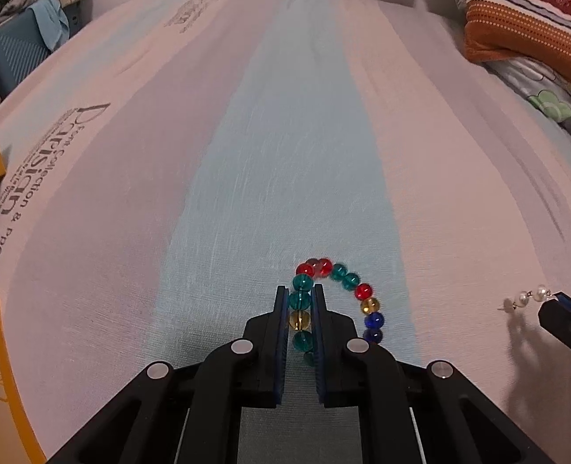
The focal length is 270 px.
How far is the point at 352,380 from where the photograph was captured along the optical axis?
62mm

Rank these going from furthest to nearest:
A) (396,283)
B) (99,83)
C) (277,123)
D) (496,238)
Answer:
(99,83) > (277,123) > (496,238) > (396,283)

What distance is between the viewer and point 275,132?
0.230 metres

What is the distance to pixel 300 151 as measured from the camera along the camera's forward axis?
0.215 metres

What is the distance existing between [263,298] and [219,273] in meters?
0.030

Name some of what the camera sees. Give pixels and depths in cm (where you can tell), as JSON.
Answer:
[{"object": "striped pillow", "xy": [544, 16]}, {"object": "pearl earring", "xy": [522, 297], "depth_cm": 14.8}, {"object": "striped bed sheet", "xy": [168, 162], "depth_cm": 20.6}]

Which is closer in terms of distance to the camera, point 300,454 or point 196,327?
point 300,454

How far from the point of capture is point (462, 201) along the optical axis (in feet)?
0.665

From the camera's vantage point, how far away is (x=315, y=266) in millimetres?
156

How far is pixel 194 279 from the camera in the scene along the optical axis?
14.9 centimetres

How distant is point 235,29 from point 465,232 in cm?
56.1

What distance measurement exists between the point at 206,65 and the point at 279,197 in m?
0.282

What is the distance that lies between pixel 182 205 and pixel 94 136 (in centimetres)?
17.9

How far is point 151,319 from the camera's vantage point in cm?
13.4

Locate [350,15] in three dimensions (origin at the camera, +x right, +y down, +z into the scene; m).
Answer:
(0.149, -0.520, 0.484)

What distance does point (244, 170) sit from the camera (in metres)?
0.201

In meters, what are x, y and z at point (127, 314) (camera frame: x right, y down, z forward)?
(-0.093, 0.048, 0.135)

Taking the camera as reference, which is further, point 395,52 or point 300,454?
point 395,52
